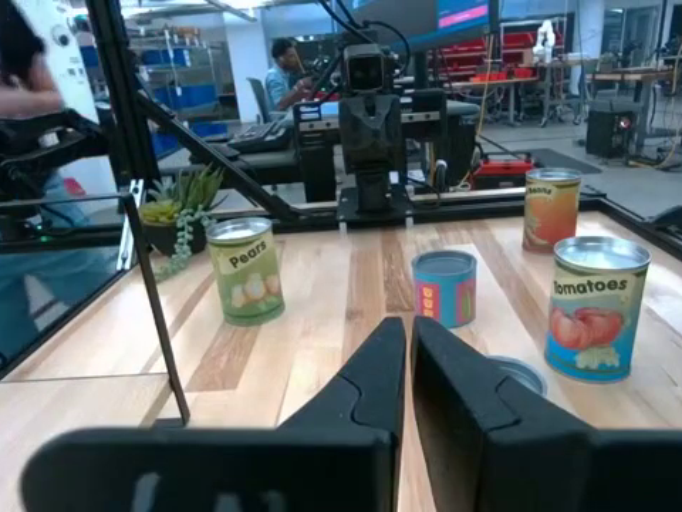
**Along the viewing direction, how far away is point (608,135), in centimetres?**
Point (608,135) sits about 434.1 cm away.

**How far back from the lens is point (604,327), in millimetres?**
Somewhere near 338 mm.

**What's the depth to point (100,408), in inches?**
About 12.2 in from the camera.

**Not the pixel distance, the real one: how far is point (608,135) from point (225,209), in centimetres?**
Close to 464.2 cm.

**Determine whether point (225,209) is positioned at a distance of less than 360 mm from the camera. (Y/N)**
N

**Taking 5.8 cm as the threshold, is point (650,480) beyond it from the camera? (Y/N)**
N

